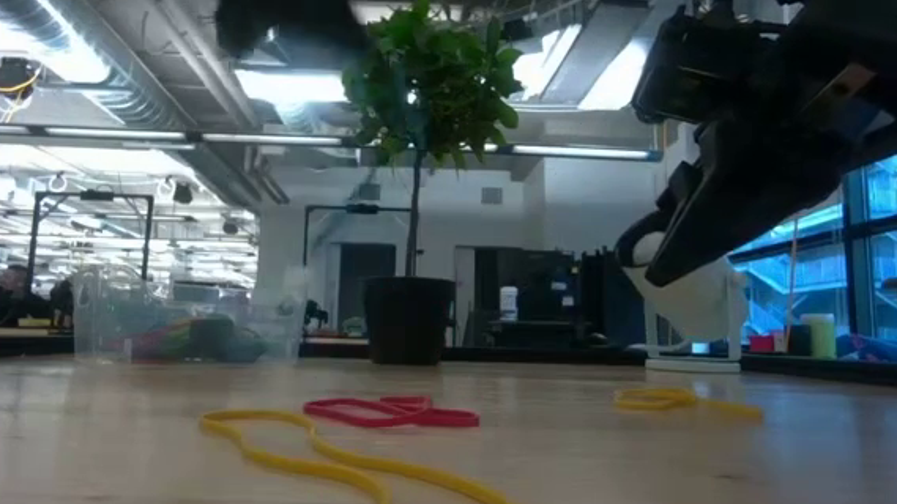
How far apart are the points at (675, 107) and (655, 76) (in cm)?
2.9
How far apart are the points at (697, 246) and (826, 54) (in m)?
0.090
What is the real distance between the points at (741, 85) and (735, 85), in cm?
1.1
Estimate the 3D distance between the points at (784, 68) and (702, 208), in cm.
7.9
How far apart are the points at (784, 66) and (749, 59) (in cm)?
1.6
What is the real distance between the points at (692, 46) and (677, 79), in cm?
2.0
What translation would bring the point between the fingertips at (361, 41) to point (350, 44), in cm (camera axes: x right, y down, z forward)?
-0.6, 0.3, -0.3
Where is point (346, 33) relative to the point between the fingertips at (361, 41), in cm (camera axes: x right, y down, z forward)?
-0.8, 0.0, -0.8
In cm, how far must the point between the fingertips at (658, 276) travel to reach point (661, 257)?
1.3
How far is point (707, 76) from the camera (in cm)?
26.6
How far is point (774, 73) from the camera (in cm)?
24.9
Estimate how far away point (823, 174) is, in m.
0.223
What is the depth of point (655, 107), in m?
0.306
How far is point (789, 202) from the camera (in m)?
0.237
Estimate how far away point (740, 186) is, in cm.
24.9
